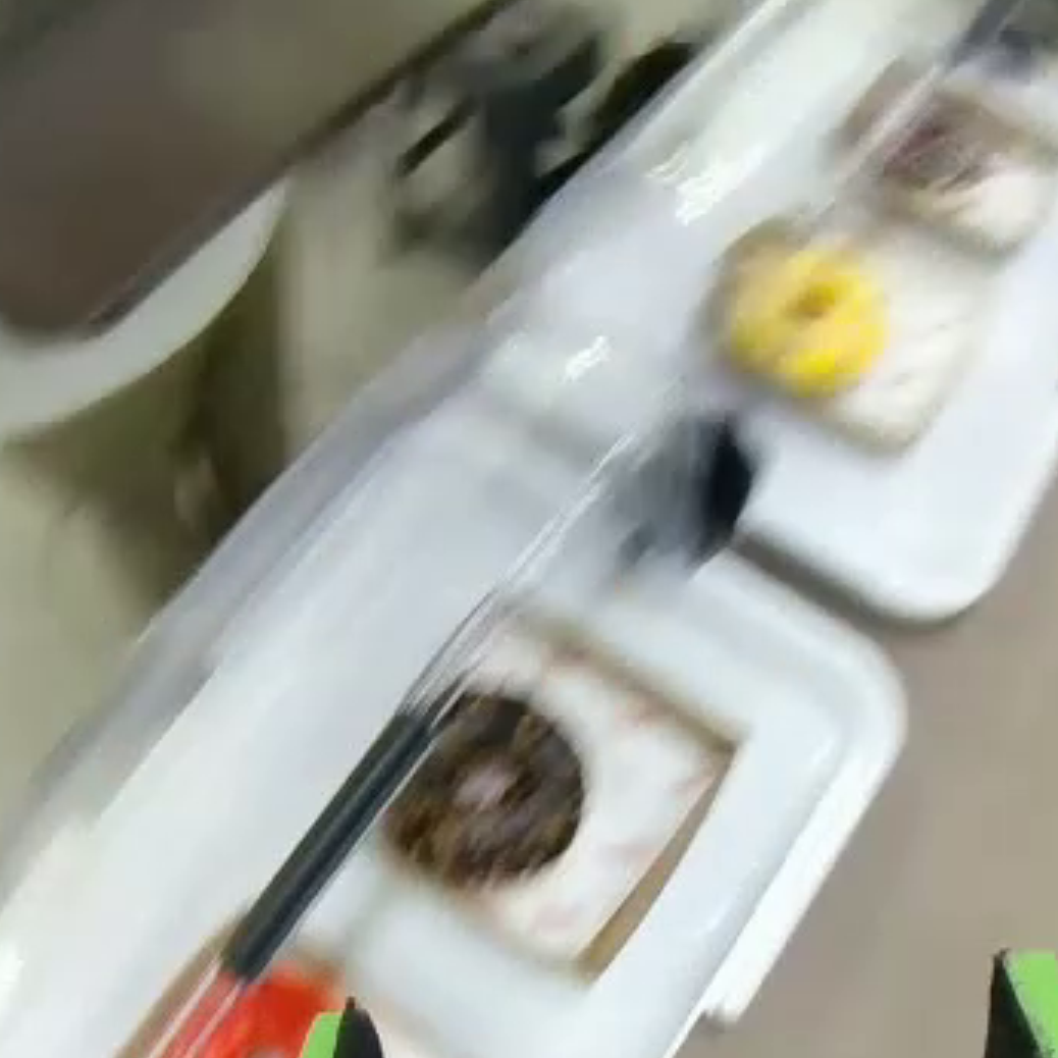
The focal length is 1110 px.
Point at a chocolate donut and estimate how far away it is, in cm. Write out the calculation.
Pixel: (490, 805)
Opposite edges: (444, 881), (547, 719)
Span in the image = sqrt((547 - 444)^2 + (881 - 719)^2) = 192 px
Actual span ≈ 8.7 cm
Depth = focal length * actual span / span in the image = 1110 * 8.7 / 192 = 50.3 cm
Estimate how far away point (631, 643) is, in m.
0.533
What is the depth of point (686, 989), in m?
0.477
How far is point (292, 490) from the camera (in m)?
0.400
